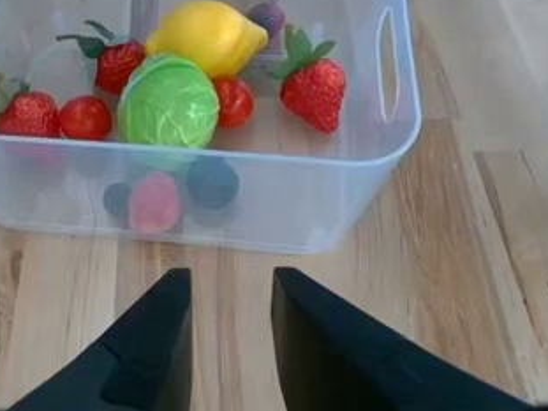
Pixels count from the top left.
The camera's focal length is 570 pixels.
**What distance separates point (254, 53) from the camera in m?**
0.298

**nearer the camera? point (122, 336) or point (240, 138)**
point (122, 336)

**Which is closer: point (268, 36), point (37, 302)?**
point (37, 302)

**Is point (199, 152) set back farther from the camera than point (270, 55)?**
No

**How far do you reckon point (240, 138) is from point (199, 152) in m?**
0.101

